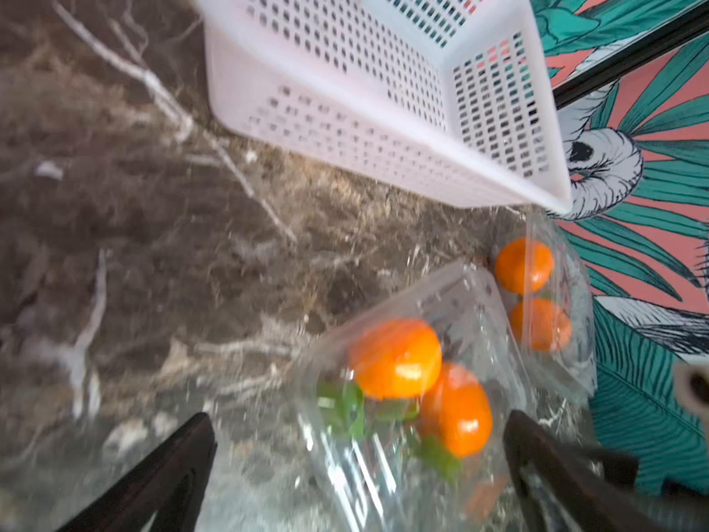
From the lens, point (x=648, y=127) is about 48.8 centimetres away.
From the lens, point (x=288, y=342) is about 19.6 centimetres away.
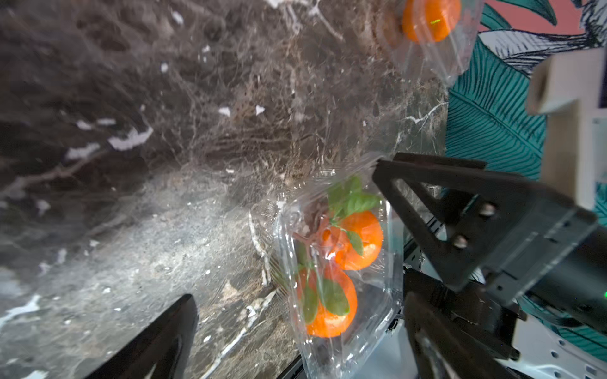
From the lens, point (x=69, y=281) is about 11.3 centimetres away.
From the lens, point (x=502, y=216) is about 10.0 centimetres away.
